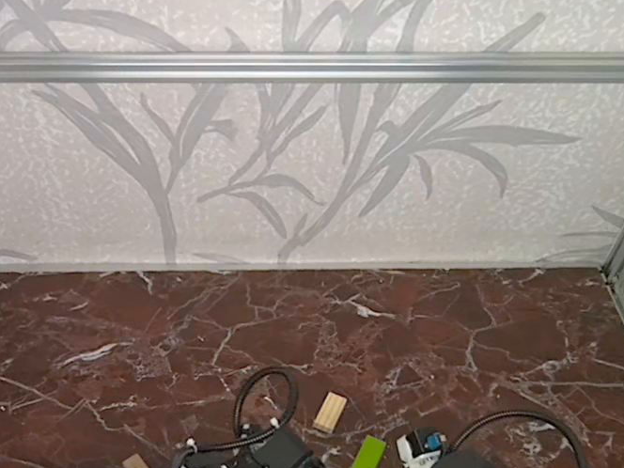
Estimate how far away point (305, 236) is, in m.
1.238
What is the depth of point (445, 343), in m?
1.142
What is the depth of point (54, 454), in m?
1.009
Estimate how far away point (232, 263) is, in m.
1.279
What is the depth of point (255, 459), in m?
0.703
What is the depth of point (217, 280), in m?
1.230
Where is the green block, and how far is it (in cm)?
(367, 458), 97.9 cm
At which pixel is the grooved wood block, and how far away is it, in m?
(334, 404), 1.041 m
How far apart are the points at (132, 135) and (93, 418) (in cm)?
44.1
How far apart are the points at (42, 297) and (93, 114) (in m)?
0.340
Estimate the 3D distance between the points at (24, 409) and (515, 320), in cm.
81.1
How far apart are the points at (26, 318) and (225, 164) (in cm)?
42.3
